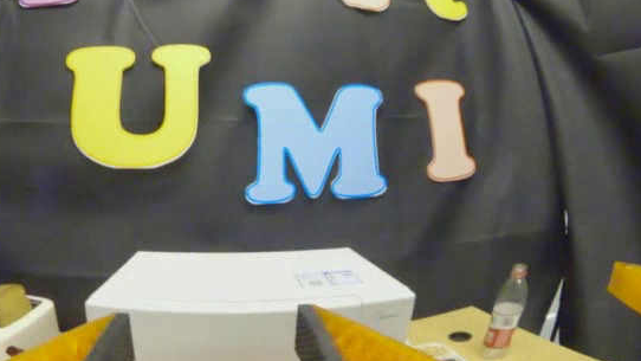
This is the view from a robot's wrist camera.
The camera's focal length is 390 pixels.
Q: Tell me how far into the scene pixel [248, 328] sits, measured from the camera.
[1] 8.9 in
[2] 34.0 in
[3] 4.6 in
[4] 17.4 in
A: 4
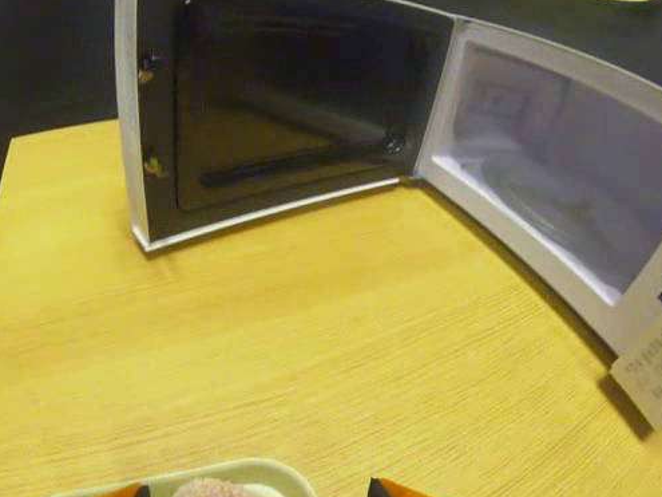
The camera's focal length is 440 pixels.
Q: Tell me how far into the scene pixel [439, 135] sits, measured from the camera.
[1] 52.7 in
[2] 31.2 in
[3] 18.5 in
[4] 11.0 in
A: 3
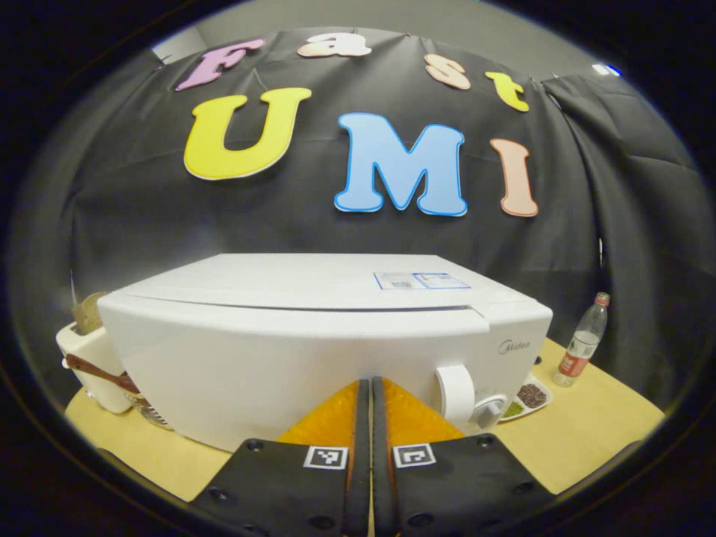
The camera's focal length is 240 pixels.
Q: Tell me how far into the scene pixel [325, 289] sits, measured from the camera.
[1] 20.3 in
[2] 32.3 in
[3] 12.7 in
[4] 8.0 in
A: 4
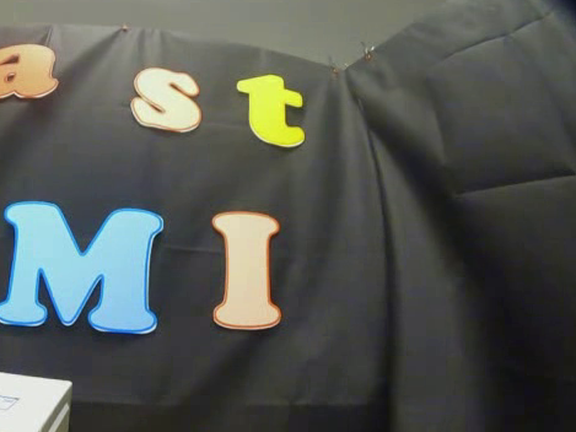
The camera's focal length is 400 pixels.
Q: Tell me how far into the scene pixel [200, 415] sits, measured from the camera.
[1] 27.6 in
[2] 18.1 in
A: 1
